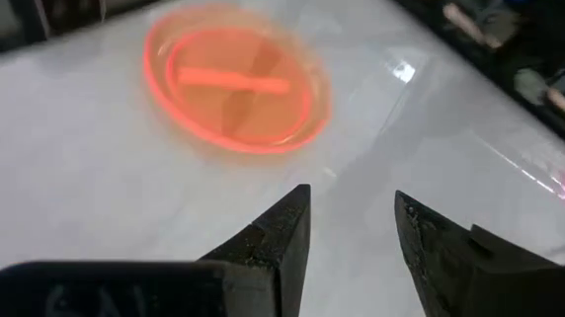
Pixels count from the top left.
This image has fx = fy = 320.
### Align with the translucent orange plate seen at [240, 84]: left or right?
left

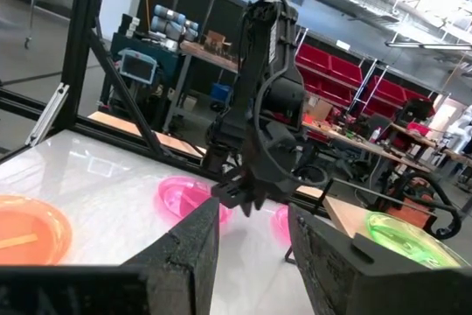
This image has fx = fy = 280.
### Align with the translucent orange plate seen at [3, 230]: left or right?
left

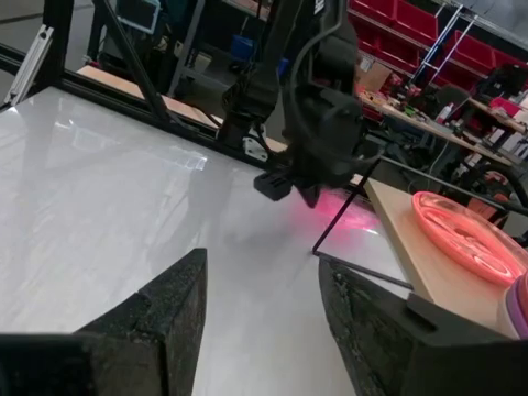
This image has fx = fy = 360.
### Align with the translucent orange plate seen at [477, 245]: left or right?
right

